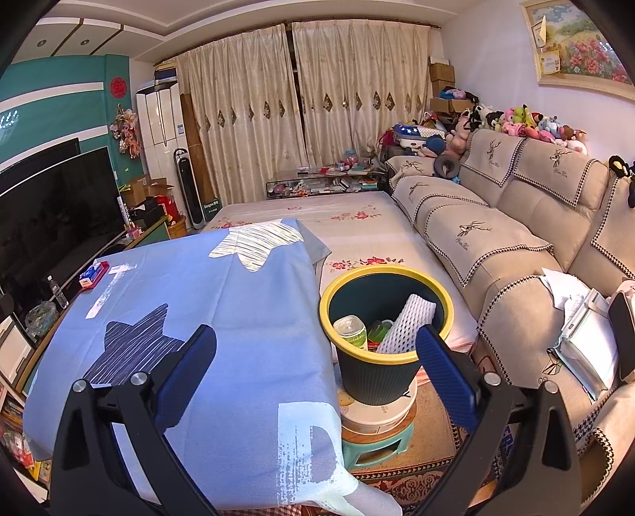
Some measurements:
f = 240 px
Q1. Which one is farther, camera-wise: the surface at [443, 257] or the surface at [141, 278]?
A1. The surface at [443, 257]

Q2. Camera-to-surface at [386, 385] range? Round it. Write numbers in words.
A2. Thirty-nine centimetres

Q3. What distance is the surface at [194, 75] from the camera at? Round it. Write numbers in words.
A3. Two hundred four centimetres

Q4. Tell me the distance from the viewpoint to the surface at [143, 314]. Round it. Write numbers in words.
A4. Thirty-five centimetres

